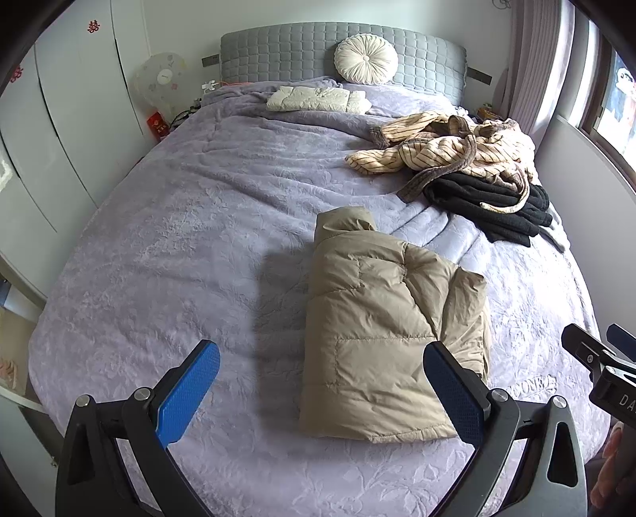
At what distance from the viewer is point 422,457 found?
0.27 m

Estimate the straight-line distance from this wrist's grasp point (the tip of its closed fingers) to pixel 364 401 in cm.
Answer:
19.1

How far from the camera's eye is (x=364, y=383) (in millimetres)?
275

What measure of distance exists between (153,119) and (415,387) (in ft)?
7.19

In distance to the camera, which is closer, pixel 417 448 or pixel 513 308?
pixel 417 448

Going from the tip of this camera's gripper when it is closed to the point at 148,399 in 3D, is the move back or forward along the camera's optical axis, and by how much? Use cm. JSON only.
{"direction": "back", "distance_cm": 6.8}

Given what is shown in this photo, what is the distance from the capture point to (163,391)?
69 millimetres

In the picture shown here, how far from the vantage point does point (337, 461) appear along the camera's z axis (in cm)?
27.8

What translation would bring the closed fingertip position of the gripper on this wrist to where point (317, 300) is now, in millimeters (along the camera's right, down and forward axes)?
(-1, 7, 217)

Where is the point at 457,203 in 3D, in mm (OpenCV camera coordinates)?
(355, -171, 543)

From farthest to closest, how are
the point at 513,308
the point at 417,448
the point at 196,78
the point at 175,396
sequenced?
1. the point at 196,78
2. the point at 513,308
3. the point at 417,448
4. the point at 175,396

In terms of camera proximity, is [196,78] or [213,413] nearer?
[213,413]

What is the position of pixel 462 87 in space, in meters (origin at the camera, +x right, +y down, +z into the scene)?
(1.011, -1.285, 1.134)

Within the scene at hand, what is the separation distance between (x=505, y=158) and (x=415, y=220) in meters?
0.48

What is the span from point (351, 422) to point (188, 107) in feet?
6.98

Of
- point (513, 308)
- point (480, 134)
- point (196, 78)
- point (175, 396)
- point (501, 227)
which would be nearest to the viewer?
point (175, 396)

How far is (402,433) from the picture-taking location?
0.24 meters

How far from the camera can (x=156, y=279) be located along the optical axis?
0.47m

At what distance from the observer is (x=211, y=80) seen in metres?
1.23

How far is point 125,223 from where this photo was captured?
58.9cm

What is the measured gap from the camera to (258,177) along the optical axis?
2.216 feet

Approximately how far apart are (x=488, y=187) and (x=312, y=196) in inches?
19.51

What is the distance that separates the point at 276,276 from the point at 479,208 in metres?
0.53

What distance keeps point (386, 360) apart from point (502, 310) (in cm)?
31.2

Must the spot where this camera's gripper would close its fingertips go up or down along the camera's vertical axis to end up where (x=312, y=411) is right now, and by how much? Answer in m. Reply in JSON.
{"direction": "down", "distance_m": 0.144}

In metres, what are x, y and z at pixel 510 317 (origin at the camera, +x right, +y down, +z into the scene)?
(0.397, 0.096, 0.386)

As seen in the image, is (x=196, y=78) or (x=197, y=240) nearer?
(x=197, y=240)
